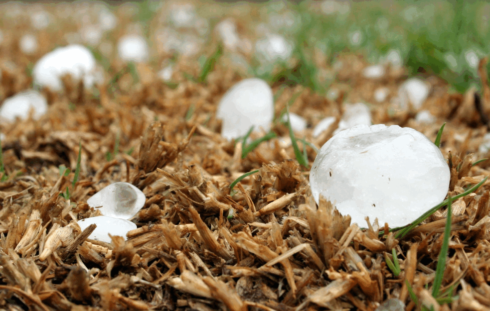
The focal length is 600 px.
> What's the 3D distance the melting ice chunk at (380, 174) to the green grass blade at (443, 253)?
Approximately 32 millimeters.
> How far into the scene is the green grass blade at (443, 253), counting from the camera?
I'd say 179 millimeters.
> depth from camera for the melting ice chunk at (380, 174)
Its depth is about 195 millimeters.
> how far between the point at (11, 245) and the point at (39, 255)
Looks like 14 millimeters.
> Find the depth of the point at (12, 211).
Looks like 236 millimeters.
